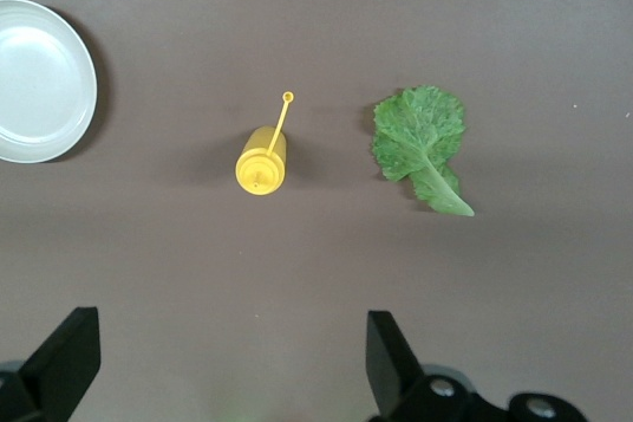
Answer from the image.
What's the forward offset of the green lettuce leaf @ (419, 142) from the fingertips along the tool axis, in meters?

0.385 meters

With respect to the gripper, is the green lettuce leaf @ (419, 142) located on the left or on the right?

right

